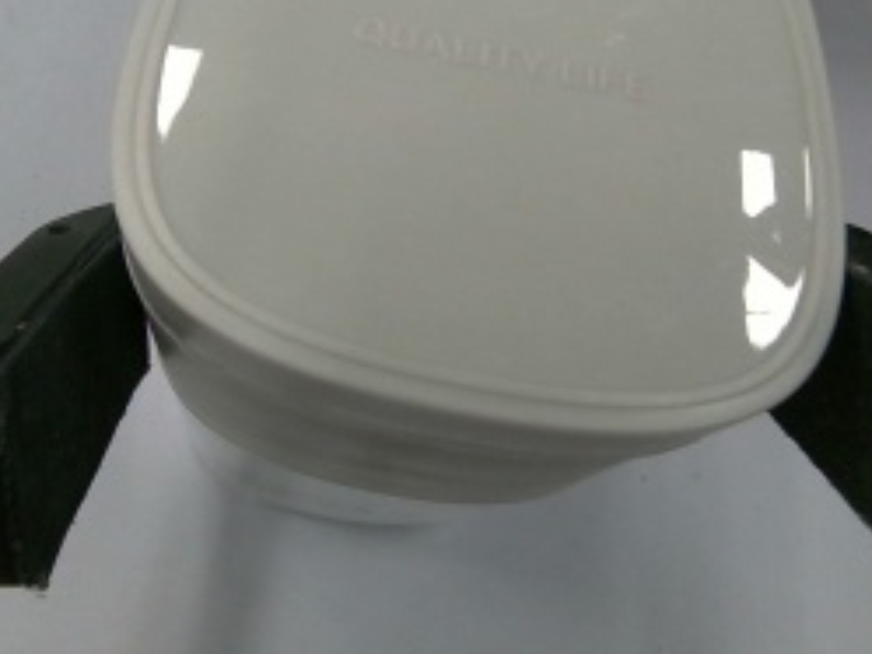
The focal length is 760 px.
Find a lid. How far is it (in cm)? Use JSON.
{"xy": [474, 138], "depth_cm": 6.7}
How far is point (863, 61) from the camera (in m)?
0.243
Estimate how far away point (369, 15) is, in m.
0.070
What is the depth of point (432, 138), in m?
0.066
